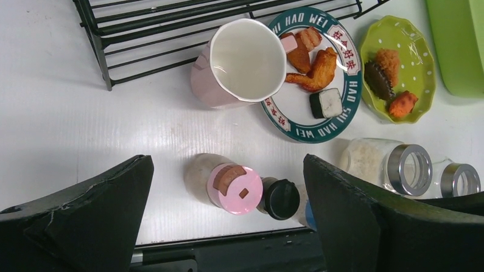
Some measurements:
Question: Relative to my gripper, is the pink mug @ (239,68) on the left or the right?
A) right
B) left
Answer: A

Question: How far in front of the end effector tip, along its axis, is the pink mug @ (239,68)?
A) 52.0 cm
B) 10.7 cm
C) 30.7 cm
D) 18.1 cm
Answer: D

Question: How close are the fingertips to the jar @ (391,163), distance-wise?
A) 10.5 cm
B) 17.4 cm
C) 29.0 cm
D) 6.3 cm
Answer: C

Question: Is the lettered plate @ (287,110) on the left or right of the gripper as seen in the photo?
A) left
B) right
Answer: B

Question: Estimate the camera's range to the lettered plate @ (287,110).
A) 69.0 cm
B) 39.2 cm
C) 121.4 cm
D) 22.3 cm
Answer: B

